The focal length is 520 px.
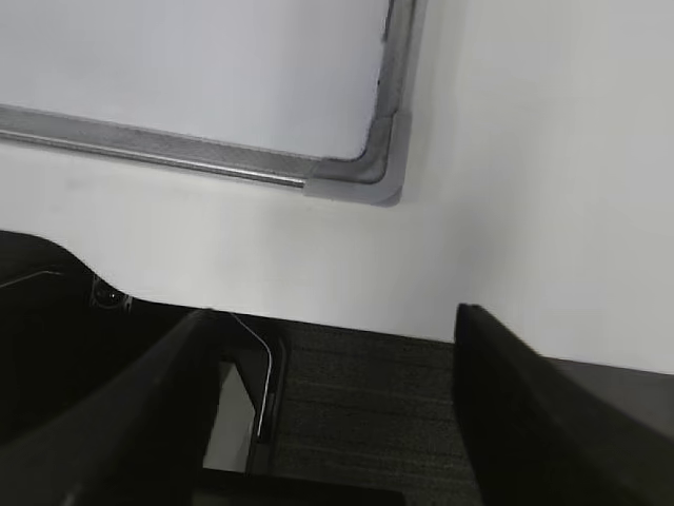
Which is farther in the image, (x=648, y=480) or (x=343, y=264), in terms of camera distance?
(x=343, y=264)

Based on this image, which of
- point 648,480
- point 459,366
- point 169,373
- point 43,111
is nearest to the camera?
point 648,480

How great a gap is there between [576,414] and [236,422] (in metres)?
0.85

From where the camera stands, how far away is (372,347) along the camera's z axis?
111.2cm

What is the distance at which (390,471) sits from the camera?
114.1cm

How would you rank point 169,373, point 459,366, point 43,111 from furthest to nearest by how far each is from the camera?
point 43,111
point 459,366
point 169,373

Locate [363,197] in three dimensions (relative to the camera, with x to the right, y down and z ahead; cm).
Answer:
(1.2, -1.7, 24.3)

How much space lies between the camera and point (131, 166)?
0.826ft

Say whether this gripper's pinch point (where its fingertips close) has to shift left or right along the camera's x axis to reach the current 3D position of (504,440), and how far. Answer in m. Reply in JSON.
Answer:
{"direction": "right", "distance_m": 0.030}

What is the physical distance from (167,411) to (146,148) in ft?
0.59

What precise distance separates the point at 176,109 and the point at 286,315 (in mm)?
113

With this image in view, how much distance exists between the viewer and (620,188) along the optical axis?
0.869 ft

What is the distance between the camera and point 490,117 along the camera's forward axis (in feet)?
0.86

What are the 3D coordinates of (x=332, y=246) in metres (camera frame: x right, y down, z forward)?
(-0.004, 0.006, 0.259)

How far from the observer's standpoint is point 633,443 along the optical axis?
2.70 inches

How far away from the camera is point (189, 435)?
0.325 feet

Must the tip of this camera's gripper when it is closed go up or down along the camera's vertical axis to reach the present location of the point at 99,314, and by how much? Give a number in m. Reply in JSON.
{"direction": "down", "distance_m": 0.101}

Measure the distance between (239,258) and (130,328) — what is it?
63.7 centimetres

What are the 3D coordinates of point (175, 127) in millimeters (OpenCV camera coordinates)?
(-78, -51, 247)

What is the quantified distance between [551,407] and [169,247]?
212 mm

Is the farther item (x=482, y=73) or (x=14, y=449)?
(x=482, y=73)

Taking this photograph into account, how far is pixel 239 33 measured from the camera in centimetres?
25.0

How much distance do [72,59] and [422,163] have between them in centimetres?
17.5

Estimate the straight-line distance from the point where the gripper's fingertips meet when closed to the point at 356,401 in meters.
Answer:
1.05

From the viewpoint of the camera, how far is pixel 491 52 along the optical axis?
0.26 m

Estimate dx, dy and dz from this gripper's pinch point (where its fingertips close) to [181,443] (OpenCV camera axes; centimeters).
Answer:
(-2.8, 1.3, -2.6)

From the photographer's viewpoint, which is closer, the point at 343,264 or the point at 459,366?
the point at 459,366
